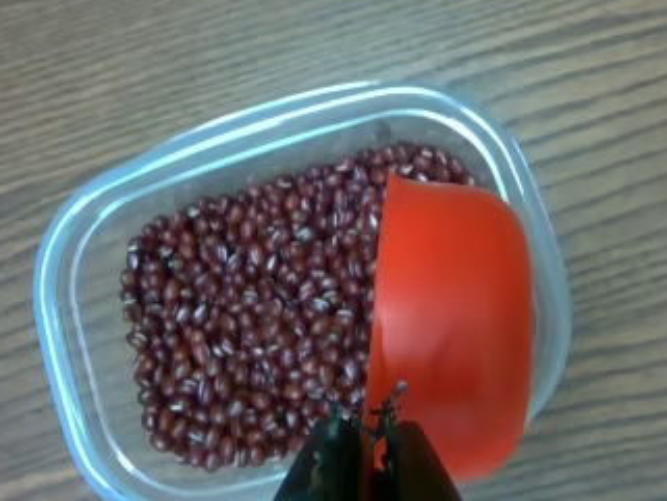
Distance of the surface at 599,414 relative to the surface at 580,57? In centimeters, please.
around 14.2 centimeters
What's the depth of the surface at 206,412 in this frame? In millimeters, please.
around 235 millimeters
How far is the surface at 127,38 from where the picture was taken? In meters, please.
around 0.294 meters
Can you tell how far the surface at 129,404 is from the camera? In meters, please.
around 0.235 meters
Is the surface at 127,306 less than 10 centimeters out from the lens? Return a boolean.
false
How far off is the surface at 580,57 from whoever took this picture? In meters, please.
around 0.263 meters
